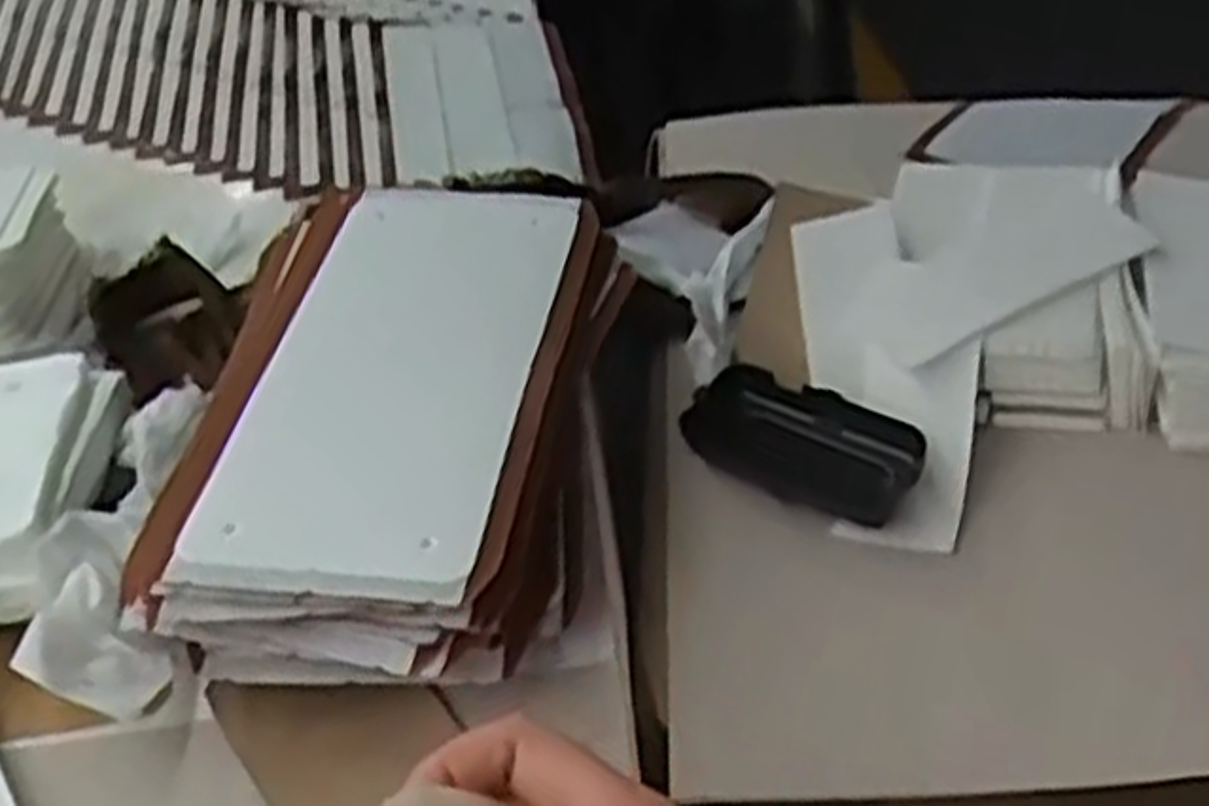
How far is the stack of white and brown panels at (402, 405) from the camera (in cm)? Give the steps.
Edge pixels: (432, 191), (315, 661)
True size: about 20.8 cm
Apparent size = sqrt((432 - 315)^2 + (661 - 191)^2) = 484 px
Focal length: about 1380 px
Depth = focal length * true size / apparent size = 1380 * 20.8 / 484 = 59.3 cm
